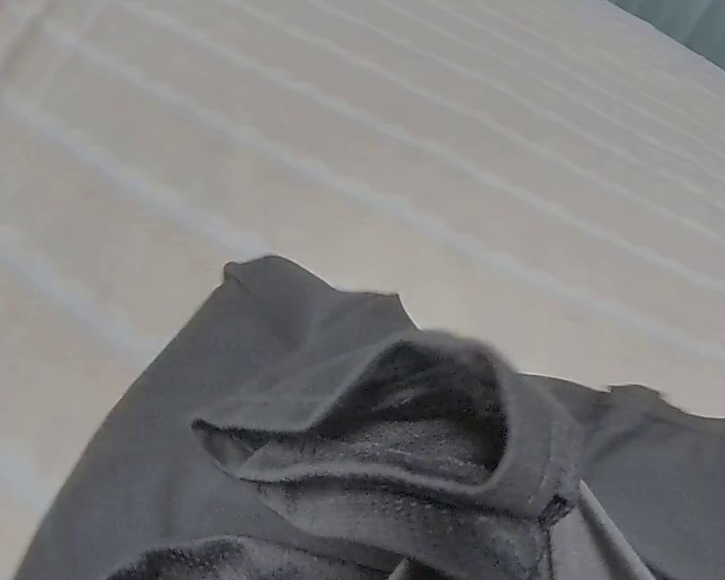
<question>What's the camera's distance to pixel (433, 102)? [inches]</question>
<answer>approx. 15.4in</answer>
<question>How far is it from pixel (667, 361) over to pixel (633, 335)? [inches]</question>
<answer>approx. 1.2in</answer>
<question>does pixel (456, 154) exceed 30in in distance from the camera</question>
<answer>no</answer>
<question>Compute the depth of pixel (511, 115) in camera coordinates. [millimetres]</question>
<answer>approx. 411mm</answer>
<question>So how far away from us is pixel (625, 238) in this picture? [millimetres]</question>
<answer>approx. 332mm</answer>
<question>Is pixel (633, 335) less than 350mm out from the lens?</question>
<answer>yes</answer>
